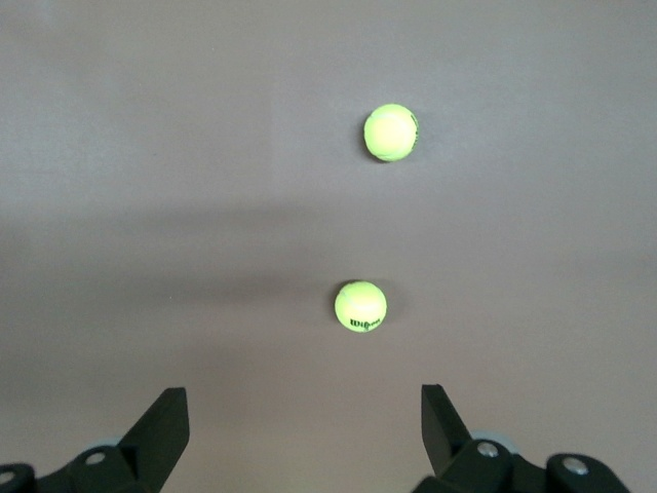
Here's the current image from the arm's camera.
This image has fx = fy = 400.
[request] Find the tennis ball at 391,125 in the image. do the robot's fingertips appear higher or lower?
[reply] lower
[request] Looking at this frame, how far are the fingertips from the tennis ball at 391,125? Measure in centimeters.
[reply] 37.1 cm
